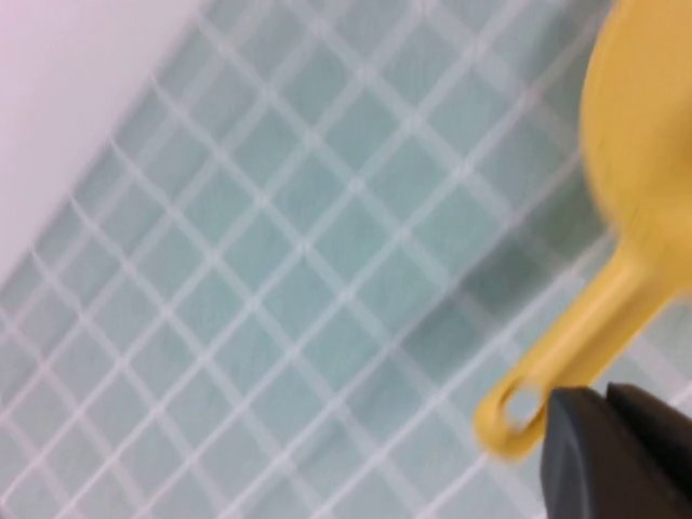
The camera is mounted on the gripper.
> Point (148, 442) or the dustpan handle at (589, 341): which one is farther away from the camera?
point (148, 442)
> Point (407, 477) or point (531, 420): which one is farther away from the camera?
point (407, 477)
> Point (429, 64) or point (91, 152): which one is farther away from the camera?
point (91, 152)
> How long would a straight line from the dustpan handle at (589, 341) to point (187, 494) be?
Somewhere around 288 mm.
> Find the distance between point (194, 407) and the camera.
Approximately 457 mm.
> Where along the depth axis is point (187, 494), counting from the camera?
Looks like 454 mm.
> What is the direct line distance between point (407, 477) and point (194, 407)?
Looks like 156 mm.
